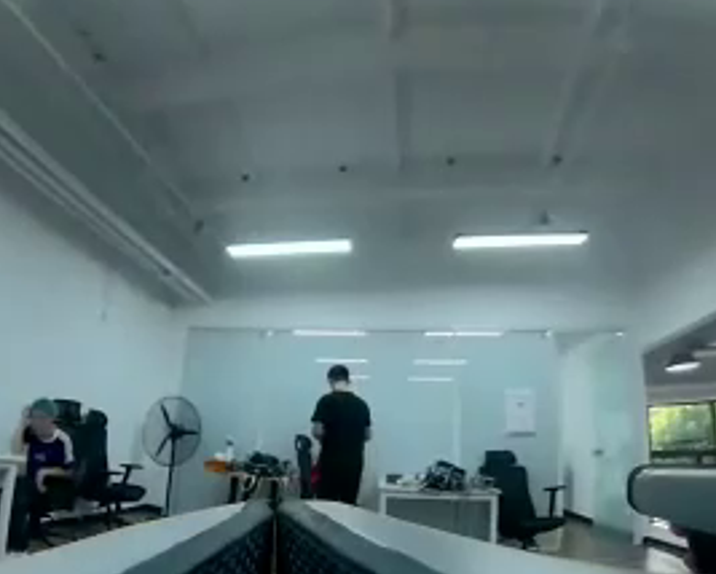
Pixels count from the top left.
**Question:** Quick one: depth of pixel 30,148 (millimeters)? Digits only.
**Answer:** 2017

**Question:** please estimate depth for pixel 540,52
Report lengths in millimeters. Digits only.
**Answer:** 2825

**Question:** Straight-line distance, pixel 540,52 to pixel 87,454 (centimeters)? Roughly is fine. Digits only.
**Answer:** 502

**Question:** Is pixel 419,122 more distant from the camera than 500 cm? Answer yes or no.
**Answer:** no

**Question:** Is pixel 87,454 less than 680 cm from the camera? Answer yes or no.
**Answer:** yes

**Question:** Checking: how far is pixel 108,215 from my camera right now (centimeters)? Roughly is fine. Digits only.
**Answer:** 283

